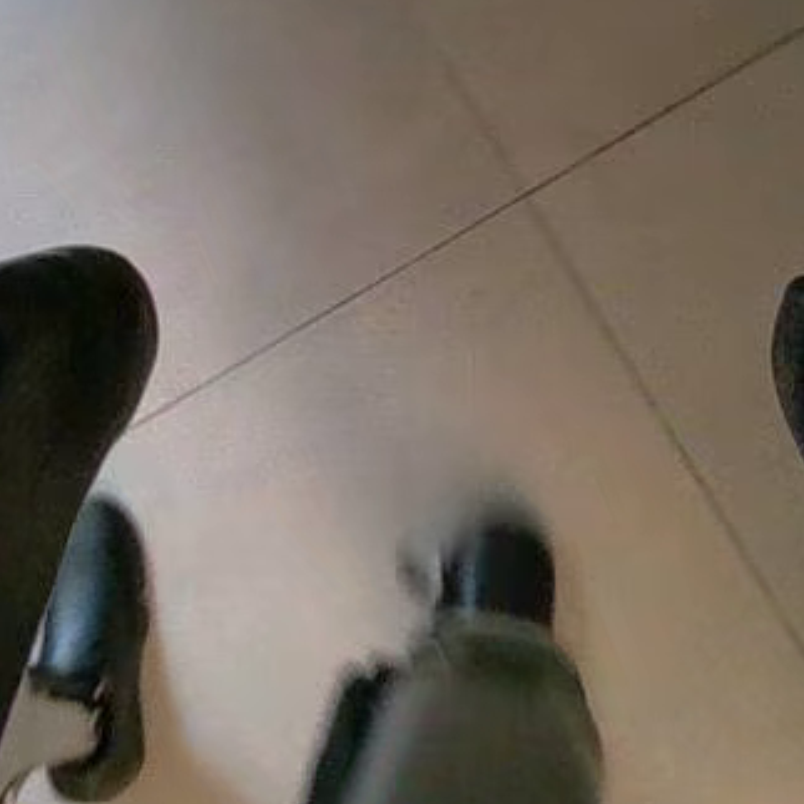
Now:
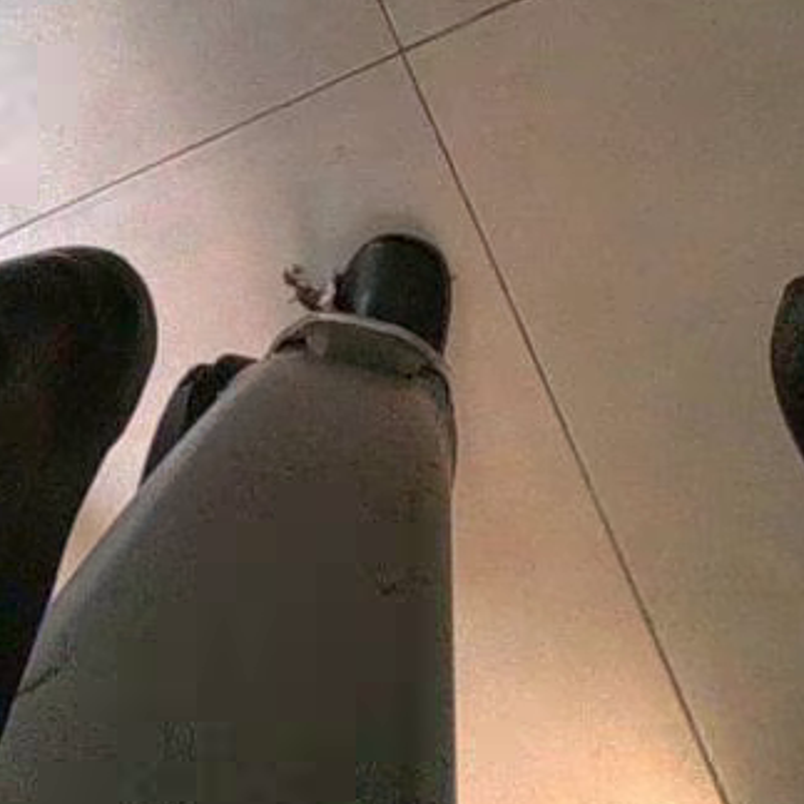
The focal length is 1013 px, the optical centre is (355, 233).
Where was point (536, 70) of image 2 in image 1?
[653, 199]
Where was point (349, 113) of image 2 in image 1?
[483, 259]
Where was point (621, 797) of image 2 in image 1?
out of view
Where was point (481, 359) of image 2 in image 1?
[642, 482]
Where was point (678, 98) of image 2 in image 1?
[791, 207]
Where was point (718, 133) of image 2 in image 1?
out of view
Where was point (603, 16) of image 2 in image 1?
[707, 142]
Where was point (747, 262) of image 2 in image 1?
out of view
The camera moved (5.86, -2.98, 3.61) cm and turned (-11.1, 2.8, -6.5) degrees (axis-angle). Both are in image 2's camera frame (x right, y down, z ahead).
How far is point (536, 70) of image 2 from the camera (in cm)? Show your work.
Same point in image 1: (653, 199)
Lens distortion: small
Corrected for the turn = (653, 199) rotated by (11.1, -2.8, 6.5) degrees = (619, 33)
Shift in x = 619 - 536 = 83 px
Pixels from centre = 619 - 355 = 264 px
Depth = (focal length * move right - pixels from centre * move ahead) / shift = (1013 * 5.86 - 264 * 3.61) / 83 = (5936.18 - 953.04) / 83 = 4983.14 / 83 = 60.0 cm
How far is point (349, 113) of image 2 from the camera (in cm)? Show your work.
Same point in image 1: (483, 259)
Lens distortion: small
Corrected for the turn = (483, 259) rotated by (11.1, -2.8, 6.5) degrees = (442, 74)
Shift in x = 442 - 349 = 93 px
Pixels from centre = 442 - 355 = 87 px
Depth = (focal length * move right - pixels from centre * move ahead) / shift = (1013 * 5.86 - 87 * 3.61) / 93 = (5936.18 - 314.07) / 93 = 5622.11 / 93 = 60.5 cm
